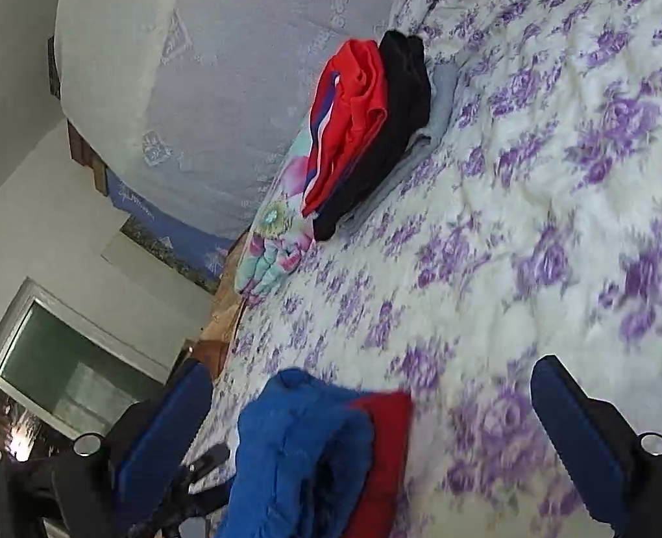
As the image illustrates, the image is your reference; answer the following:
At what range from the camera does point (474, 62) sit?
44.9cm

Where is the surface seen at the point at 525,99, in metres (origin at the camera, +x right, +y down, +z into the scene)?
(0.158, -0.139, 0.279)

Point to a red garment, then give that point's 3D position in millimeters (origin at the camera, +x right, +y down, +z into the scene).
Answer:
[370,507], at (18, 125, 183)

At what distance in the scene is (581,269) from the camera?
0.154 m

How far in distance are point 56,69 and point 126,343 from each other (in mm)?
1400

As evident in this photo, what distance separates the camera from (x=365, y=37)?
755 millimetres

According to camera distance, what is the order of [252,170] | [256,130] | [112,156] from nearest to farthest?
[256,130]
[252,170]
[112,156]

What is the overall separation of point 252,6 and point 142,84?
1.646 feet

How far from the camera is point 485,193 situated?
10.81 inches

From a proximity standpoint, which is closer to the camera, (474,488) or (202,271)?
(474,488)

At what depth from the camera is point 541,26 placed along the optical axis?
0.303 metres

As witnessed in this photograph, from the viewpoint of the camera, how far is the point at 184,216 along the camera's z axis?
1.538 m

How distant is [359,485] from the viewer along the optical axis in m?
0.186

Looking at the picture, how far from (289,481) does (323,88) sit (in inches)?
18.96

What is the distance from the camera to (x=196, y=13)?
82.3 cm

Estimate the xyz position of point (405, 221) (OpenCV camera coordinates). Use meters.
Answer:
(0.075, -0.047, 0.399)

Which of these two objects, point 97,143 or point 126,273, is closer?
point 97,143

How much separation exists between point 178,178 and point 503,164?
1309 millimetres

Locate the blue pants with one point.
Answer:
(300, 482)
